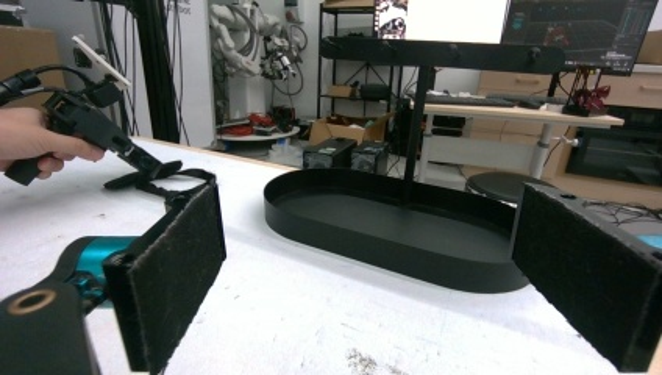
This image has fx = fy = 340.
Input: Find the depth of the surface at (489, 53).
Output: 315 mm
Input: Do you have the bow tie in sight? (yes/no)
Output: no
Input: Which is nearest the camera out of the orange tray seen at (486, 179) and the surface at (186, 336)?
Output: This image doesn't seem to have an orange tray in it.
